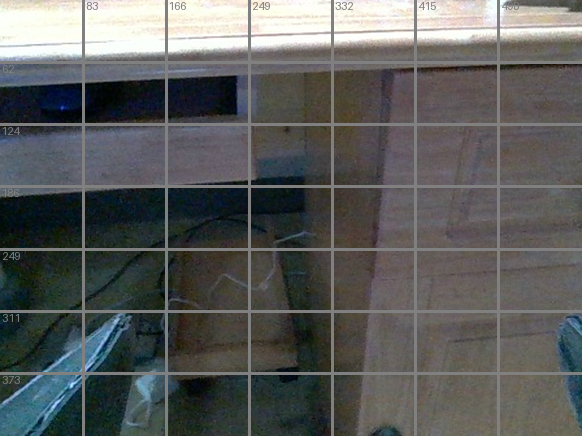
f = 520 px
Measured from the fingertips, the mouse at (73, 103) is 13 inches away.
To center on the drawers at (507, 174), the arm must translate right.
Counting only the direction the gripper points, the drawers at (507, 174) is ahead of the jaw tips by 12 inches.
